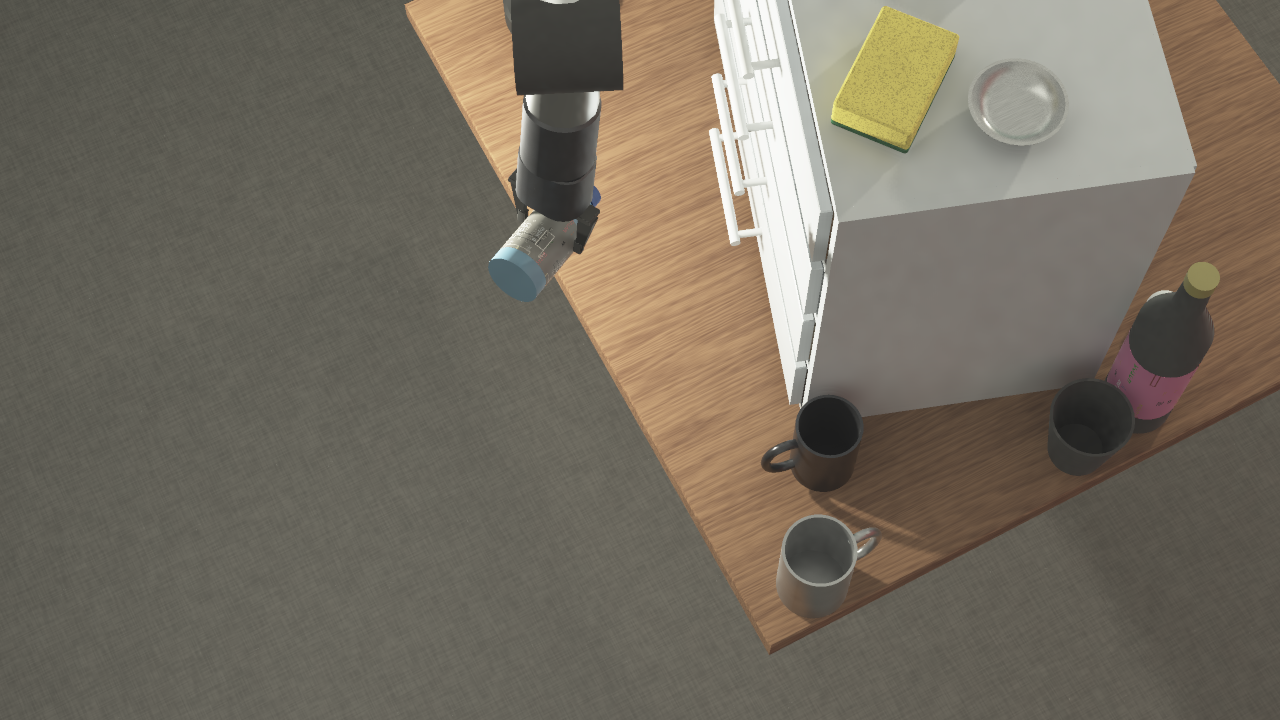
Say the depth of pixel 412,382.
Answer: Close to 3.19 metres.
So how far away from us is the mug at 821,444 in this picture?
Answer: The depth is 2.19 metres.
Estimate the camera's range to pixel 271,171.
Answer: Its depth is about 3.34 metres.
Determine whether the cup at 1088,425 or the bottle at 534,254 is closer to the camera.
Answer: The bottle, it seems.
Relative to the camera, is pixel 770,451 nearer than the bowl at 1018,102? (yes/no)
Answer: No
